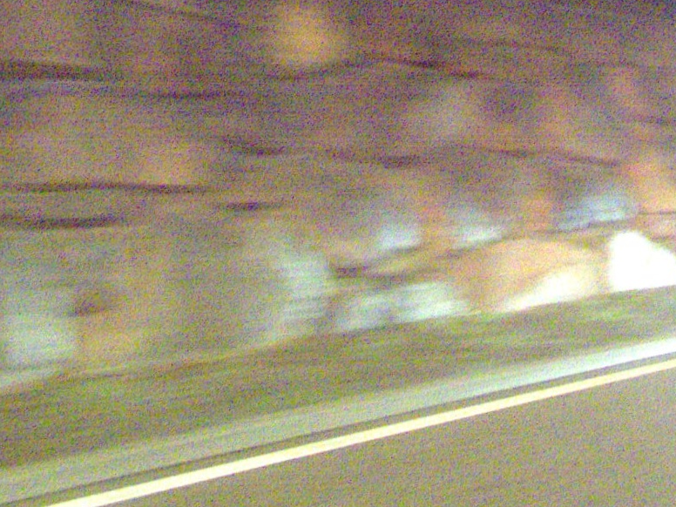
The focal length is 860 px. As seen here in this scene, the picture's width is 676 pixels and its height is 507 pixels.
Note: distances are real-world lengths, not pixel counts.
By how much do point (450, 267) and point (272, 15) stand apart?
2.21 metres

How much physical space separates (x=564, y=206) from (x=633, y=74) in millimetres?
1574

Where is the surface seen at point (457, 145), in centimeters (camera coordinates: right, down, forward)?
(92, -79, 664)

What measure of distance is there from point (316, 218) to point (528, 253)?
6.21ft

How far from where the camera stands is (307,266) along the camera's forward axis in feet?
19.3

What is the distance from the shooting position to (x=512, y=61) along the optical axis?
22.5ft

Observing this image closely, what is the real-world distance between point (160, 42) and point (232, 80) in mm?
493

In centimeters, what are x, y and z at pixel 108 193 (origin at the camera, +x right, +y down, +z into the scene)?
(-131, -35, 538)

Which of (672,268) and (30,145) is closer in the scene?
(30,145)

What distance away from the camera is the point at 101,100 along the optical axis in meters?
5.32

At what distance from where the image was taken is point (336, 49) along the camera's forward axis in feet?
20.1

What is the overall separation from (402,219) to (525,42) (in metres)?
1.96

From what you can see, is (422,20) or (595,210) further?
(595,210)

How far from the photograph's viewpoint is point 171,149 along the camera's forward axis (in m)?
5.54

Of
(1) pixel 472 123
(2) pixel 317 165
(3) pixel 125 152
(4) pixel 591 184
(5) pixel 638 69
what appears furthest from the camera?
(5) pixel 638 69

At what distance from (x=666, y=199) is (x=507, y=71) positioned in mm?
2087

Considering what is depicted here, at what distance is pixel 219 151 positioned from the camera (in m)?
5.76

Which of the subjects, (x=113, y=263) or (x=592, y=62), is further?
(x=592, y=62)

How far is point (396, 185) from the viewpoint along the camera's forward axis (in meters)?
6.24

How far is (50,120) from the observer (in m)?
5.20

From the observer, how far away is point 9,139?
515cm

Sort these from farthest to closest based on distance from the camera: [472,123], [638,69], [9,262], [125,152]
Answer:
[638,69] → [472,123] → [125,152] → [9,262]

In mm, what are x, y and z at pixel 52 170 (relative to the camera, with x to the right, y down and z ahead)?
(-1561, -465, 5201)
